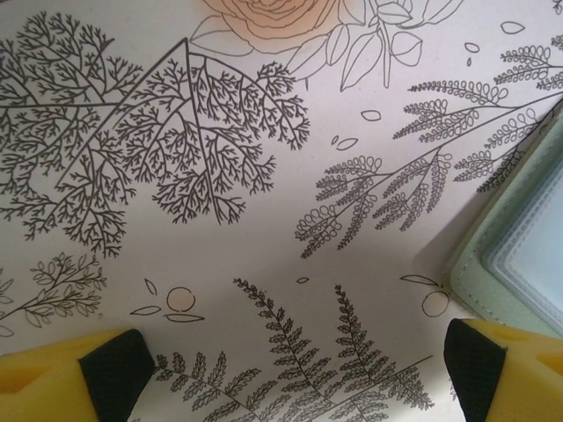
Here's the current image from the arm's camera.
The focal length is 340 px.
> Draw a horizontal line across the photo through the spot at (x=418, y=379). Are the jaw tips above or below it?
The jaw tips appear above the spot at (x=418, y=379) in the photo.
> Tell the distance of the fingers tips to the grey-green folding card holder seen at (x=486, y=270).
The distance separating the grey-green folding card holder from the fingertips is 6.1 cm.
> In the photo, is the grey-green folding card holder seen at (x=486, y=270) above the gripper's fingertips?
Yes.
